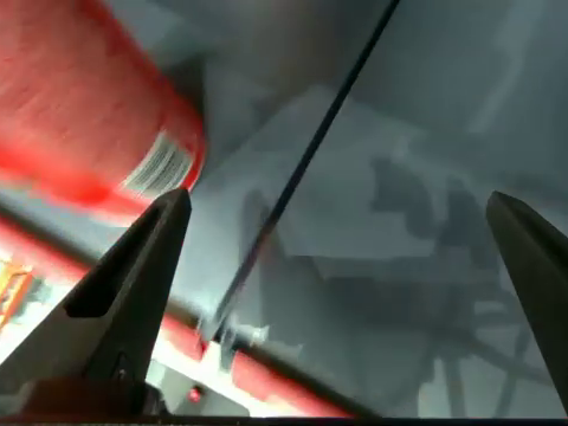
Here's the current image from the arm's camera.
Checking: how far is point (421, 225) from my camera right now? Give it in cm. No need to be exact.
Point (421, 225) sits about 18 centimetres away.
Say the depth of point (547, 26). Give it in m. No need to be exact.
It's about 0.20 metres away.
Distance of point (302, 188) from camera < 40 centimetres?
Yes
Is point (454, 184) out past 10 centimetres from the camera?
Yes
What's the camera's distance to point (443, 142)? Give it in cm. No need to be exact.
Somewhere near 19 centimetres.
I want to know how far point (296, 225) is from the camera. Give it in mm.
It's about 190 millimetres away.
